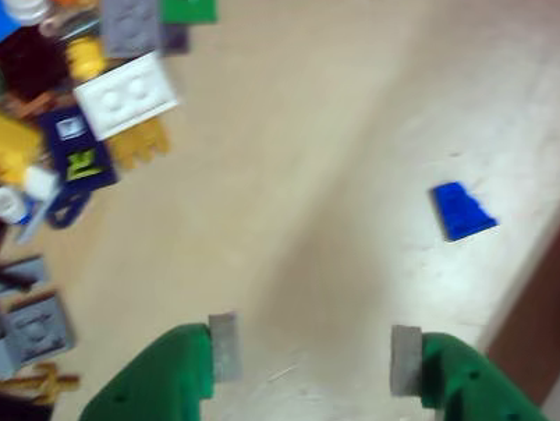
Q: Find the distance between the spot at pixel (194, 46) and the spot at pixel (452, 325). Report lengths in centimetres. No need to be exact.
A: 17cm
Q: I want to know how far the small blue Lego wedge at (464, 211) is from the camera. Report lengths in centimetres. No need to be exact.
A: 21cm
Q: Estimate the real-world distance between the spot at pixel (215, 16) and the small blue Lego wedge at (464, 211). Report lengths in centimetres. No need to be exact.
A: 14cm
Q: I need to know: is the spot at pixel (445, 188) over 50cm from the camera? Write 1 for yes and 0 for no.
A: 0
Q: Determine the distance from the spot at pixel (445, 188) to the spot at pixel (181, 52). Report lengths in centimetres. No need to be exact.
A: 13cm
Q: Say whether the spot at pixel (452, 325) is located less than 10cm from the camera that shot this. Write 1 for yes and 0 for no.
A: 0
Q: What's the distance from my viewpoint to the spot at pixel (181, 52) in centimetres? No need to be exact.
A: 23cm
